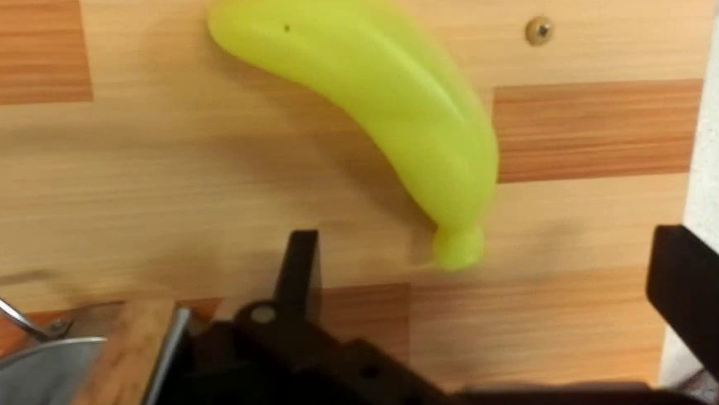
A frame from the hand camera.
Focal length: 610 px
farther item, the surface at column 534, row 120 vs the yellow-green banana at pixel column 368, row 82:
surface at column 534, row 120
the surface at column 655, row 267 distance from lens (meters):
0.161
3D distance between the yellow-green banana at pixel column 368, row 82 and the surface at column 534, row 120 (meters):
0.061
